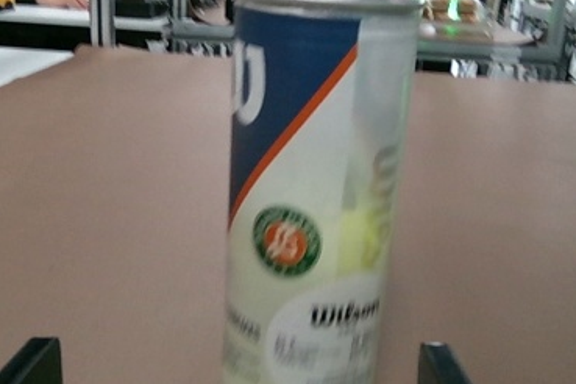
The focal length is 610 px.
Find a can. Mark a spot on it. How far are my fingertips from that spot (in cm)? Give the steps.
Where the fingertips would meet: pixel (240, 376), depth ≈ 16.4 cm
Can: pixel (323, 55), depth ≈ 20.8 cm
Forward = object depth − fingertip depth = 20.8 − 16.4 = 4.4 cm
Right of the fingertips ≈ 2.6 cm
Down from the fingertips ≈ -9.4 cm
Straight-line distance = √(forward² + right² + down²) = √(4.4² + 2.6² + (-9.4)²) = 10.7 cm
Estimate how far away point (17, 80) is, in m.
1.006
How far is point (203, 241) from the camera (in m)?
0.490
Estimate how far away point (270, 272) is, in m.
0.241
